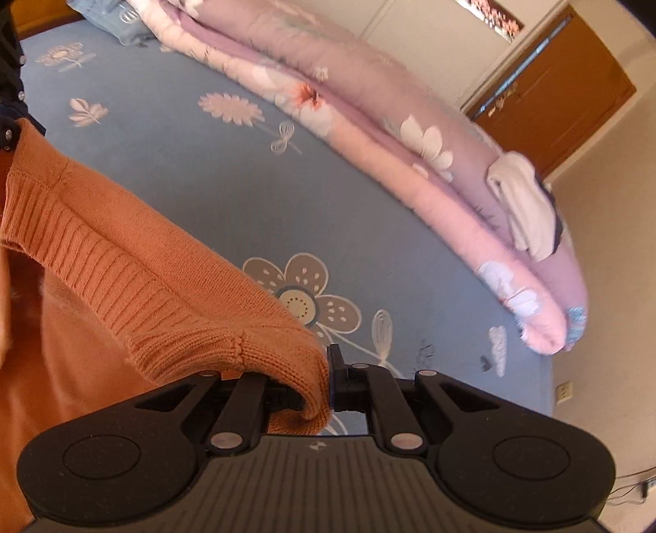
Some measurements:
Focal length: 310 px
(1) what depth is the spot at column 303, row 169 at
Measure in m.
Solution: Estimated at 0.552 metres.
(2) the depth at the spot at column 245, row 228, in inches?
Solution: 16.6 inches.
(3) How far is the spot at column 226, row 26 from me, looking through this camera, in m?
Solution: The camera is 0.521 metres from the spot at column 226, row 26.
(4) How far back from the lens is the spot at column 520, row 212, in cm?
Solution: It's roughly 53.6 centimetres from the lens.
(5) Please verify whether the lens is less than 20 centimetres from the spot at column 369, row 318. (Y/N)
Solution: N
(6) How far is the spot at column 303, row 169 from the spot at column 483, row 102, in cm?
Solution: It comes to 216.2 centimetres.
